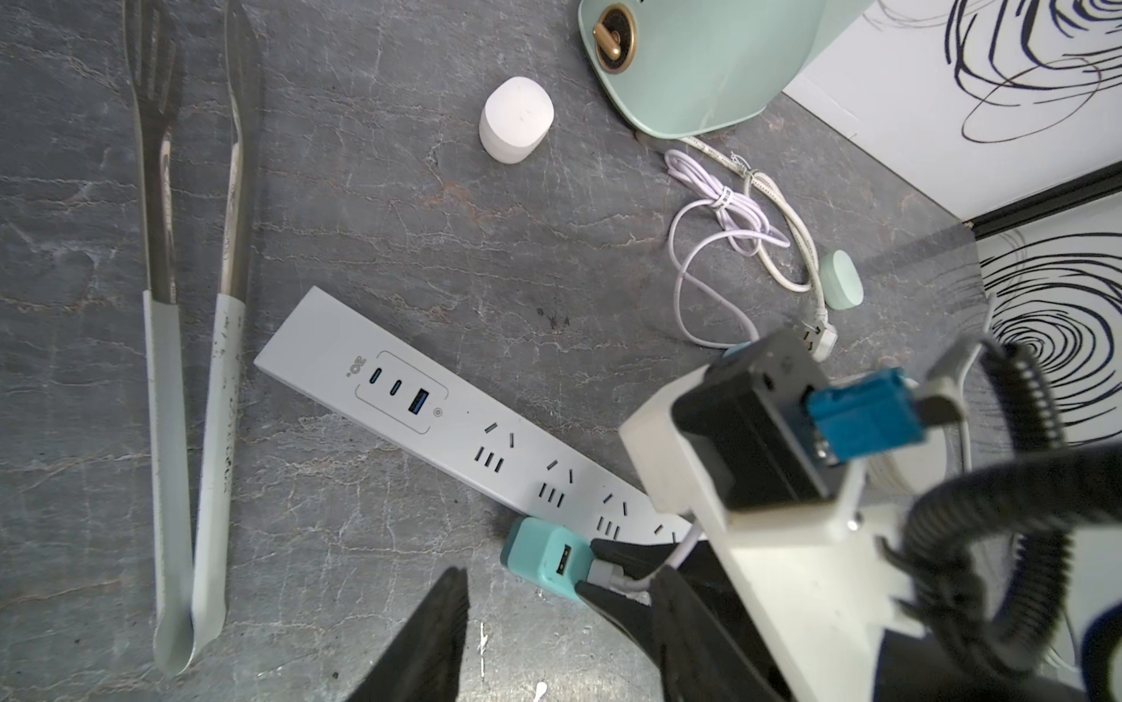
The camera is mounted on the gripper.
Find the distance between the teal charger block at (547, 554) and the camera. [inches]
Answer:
7.7 in
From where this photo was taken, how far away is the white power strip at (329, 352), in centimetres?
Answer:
19.0 cm
